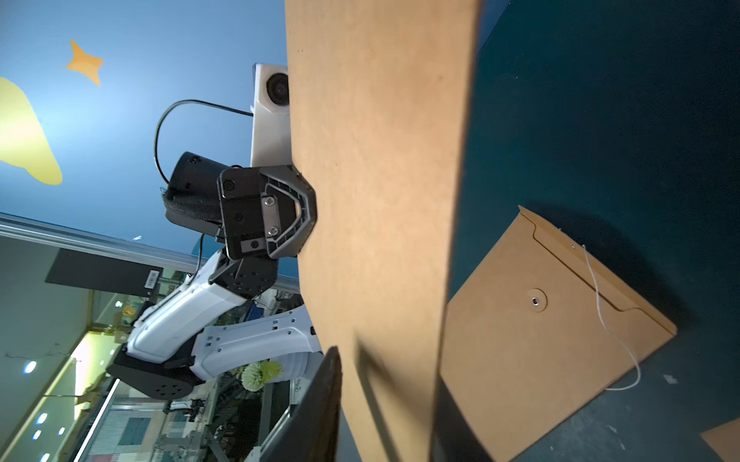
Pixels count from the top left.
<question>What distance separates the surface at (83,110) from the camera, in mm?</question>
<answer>492 millimeters.</answer>
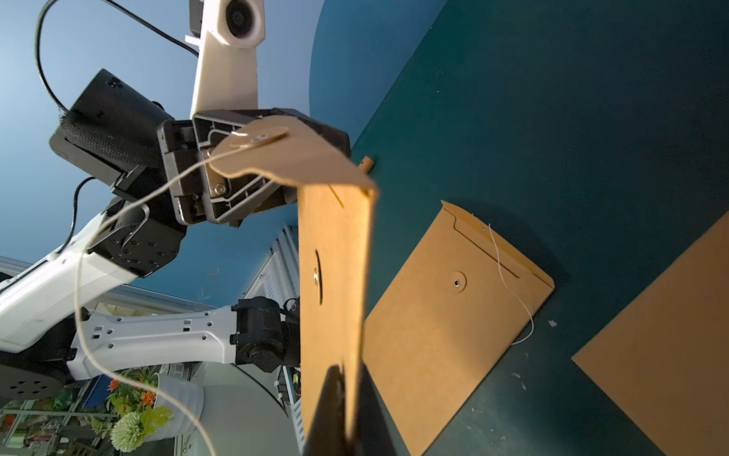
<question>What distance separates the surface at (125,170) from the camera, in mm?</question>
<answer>245 millimeters.</answer>
